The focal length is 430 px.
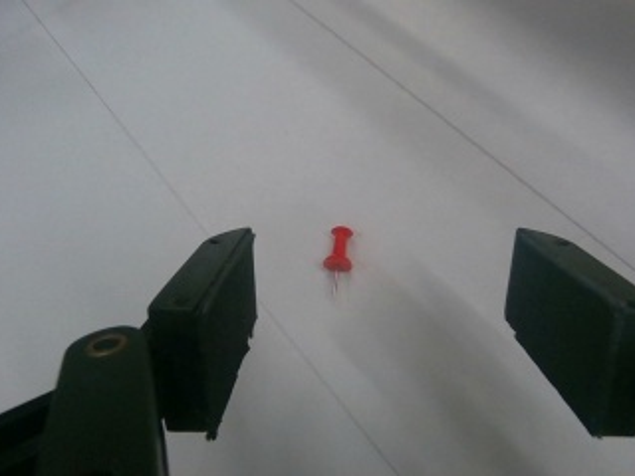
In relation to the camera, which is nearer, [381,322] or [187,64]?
[381,322]

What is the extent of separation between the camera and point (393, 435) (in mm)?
118

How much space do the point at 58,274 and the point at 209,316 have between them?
11.1 cm

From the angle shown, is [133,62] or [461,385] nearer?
[461,385]

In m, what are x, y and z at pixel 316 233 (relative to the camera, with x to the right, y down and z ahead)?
(0.000, -0.002, 0.146)

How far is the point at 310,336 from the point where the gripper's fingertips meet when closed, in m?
0.036

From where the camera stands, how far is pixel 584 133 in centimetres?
14.5

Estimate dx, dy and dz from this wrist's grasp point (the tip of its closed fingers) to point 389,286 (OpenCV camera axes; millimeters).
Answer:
(7, 9, 23)

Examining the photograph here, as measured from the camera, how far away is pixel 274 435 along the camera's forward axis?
4.83 inches

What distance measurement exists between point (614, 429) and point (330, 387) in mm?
74

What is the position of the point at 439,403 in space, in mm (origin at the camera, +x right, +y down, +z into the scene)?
(34, 47, 119)

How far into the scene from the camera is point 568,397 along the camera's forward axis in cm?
7.6

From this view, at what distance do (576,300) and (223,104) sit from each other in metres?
0.146

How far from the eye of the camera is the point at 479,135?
0.151m

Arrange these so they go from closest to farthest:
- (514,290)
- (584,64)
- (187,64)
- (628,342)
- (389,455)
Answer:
1. (628,342)
2. (514,290)
3. (389,455)
4. (584,64)
5. (187,64)

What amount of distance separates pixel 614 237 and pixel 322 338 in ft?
0.317

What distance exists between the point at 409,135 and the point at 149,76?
0.372 ft

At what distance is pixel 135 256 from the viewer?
15.3cm

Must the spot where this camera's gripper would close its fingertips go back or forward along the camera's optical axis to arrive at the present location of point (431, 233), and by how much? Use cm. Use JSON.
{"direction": "forward", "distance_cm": 2.8}

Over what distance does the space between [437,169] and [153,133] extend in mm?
110

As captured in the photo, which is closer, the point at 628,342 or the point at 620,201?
the point at 628,342

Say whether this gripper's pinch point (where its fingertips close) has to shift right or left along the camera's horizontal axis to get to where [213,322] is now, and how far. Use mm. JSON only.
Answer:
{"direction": "left", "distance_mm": 33}

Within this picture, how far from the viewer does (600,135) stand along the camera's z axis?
0.472ft

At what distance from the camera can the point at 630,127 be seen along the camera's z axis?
144 millimetres

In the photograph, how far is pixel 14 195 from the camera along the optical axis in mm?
171

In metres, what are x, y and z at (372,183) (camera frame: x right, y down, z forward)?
(0.019, -0.019, 0.150)

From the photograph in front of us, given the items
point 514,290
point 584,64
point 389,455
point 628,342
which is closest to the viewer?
point 628,342
